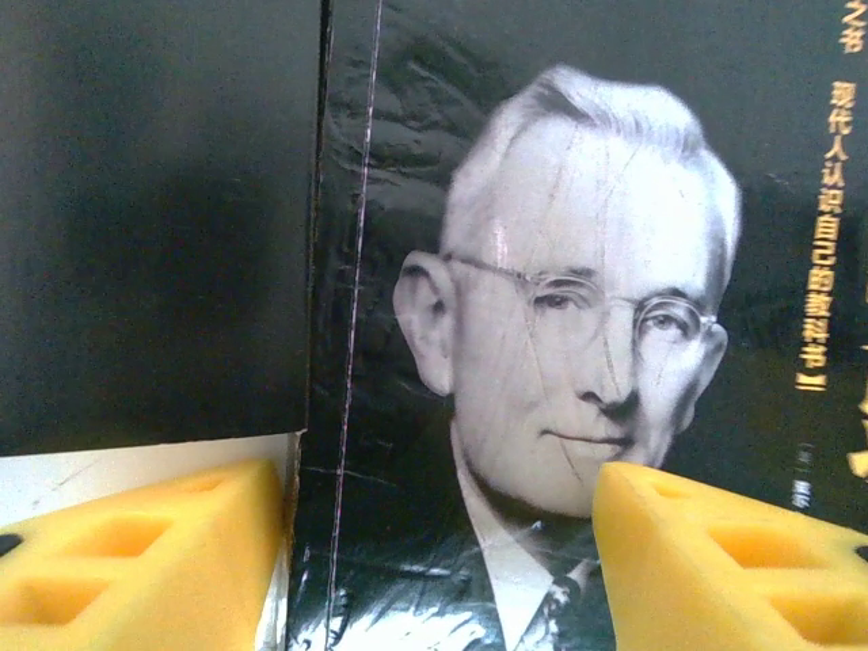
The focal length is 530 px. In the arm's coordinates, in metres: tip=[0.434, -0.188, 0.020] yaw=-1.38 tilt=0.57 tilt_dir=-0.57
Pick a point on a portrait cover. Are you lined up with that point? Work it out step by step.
Portrait cover: pixel (592, 233)
Where the gripper would land: (437, 489)
Gap right in the image ≈ 0.022 m
Gap up in the image ≈ 0.046 m
Image right, in the arm's axes = (cos(yaw), sin(yaw)) = (cos(-1.38), sin(-1.38)) = (0.190, -0.982)
Image up, in the arm's axes = (-sin(yaw), cos(yaw)) = (0.982, 0.190)
Move = gap right × image right + gap up × image up = 0.022 × (0.190, -0.982) + 0.046 × (0.982, 0.190) = (0.049, -0.013) m
New position = tip + move = (0.434, -0.188) + (0.049, -0.013) = (0.483, -0.201) m
Length of the move = √(0.049² + (-0.013)²) = 0.051 m
Lined up (within 0.02 m)? 0.051 ≥ 0.02, so no
